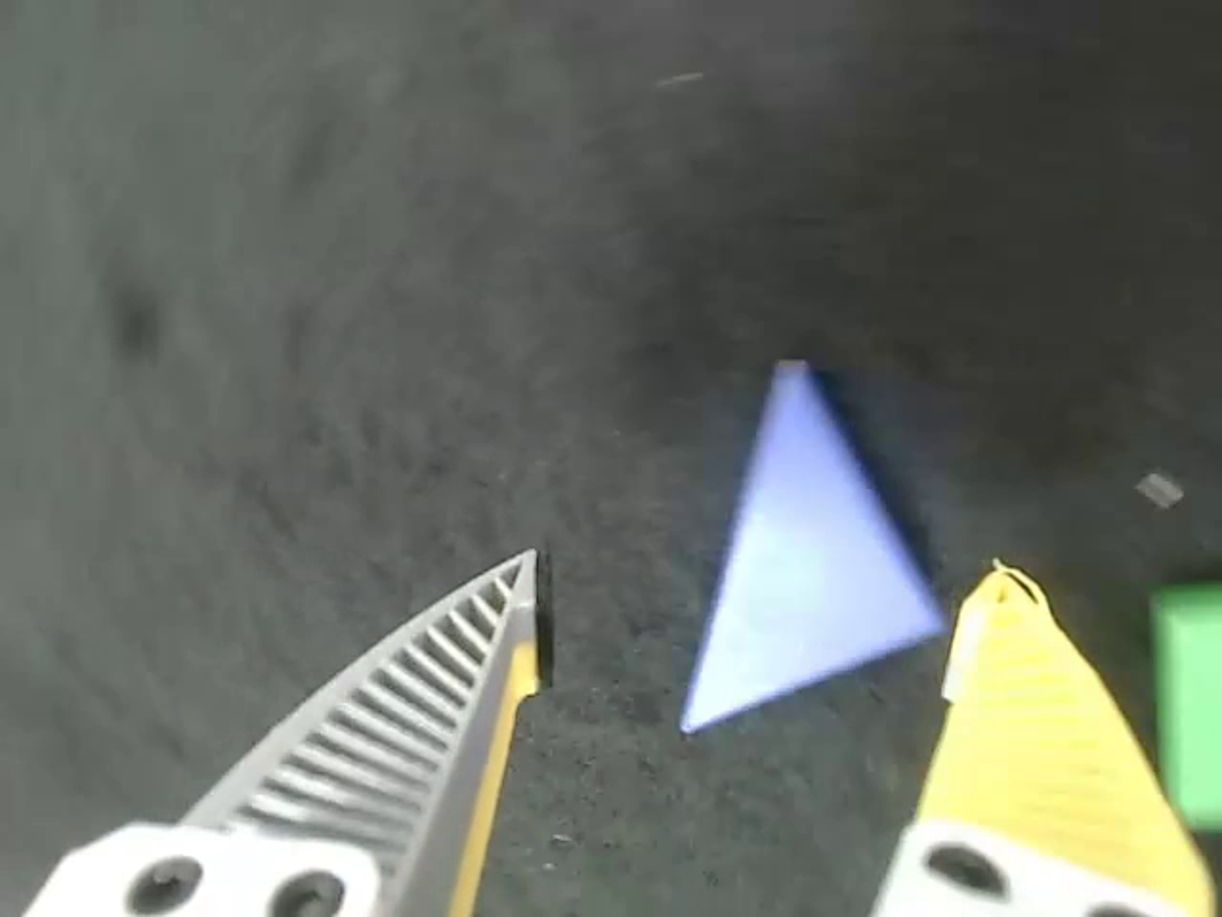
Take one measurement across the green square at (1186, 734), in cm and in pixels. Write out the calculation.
True size ≈ 3.5 cm
Opposite edges: (1186, 587), (1186, 824)
Apparent size = 824 - 587 = 237 px
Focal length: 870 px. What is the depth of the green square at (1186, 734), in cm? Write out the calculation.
Depth = focal length · true size / apparent size = 870 · 3.5 / 237 = 12.8 cm
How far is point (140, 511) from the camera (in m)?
0.18
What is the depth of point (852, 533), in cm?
13.9
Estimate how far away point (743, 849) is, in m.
0.16
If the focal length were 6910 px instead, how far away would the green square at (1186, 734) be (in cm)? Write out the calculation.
Depth = focal length · true size / apparent size = 6910 · 3.5 / 237 = 102.0 cm
